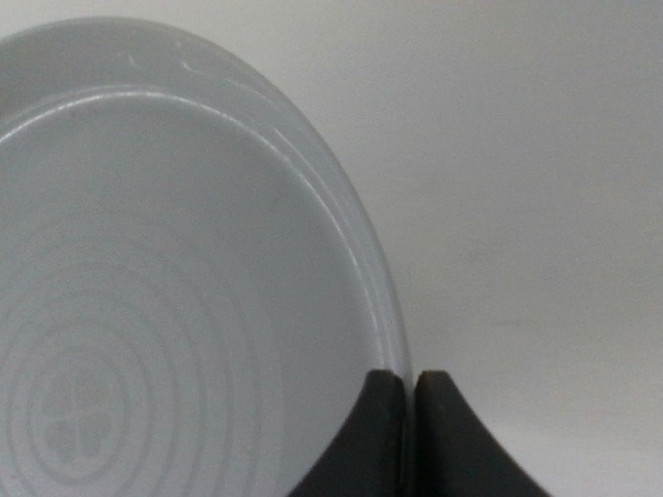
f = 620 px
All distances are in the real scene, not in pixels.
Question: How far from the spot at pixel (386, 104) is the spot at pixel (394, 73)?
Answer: 1.6 centimetres

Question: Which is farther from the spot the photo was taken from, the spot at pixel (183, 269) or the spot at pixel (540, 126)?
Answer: The spot at pixel (540, 126)

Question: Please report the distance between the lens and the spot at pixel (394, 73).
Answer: 29.0 centimetres

